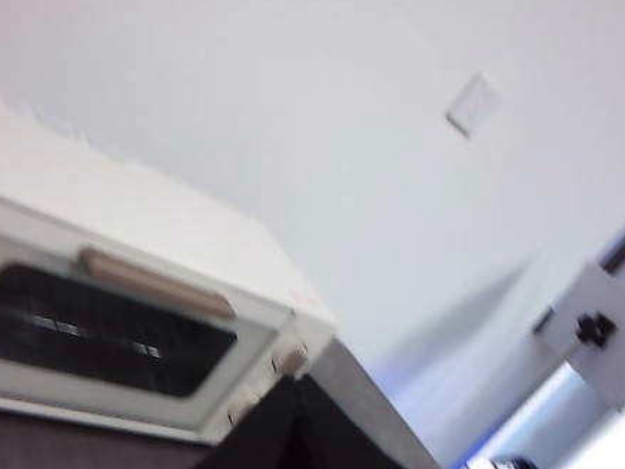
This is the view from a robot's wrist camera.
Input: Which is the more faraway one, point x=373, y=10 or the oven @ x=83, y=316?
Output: point x=373, y=10
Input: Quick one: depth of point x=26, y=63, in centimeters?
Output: 74.3
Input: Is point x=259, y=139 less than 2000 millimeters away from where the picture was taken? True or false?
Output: True.
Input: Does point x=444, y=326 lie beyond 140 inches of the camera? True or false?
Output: False.
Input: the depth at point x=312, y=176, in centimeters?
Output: 103.8
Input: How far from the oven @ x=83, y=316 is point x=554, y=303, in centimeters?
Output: 139.2
